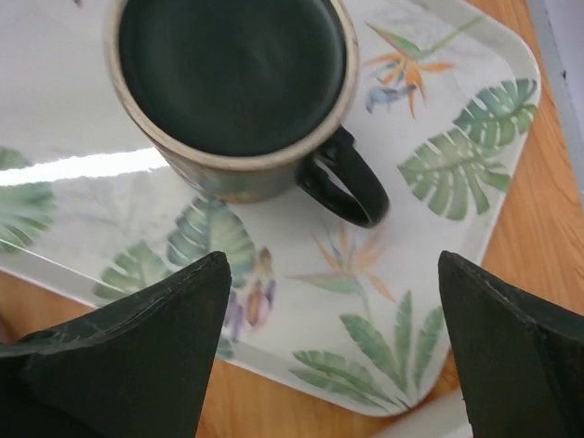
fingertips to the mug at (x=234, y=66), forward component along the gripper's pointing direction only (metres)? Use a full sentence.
The approach-axis offset between the TCP and the mug at (x=234, y=66) is 0.065 m.
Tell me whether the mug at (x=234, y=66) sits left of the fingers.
yes
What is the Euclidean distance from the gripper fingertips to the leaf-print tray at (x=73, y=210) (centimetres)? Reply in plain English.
Straight-line range from the fingertips to the leaf-print tray at (x=73, y=210): 18.7 cm.
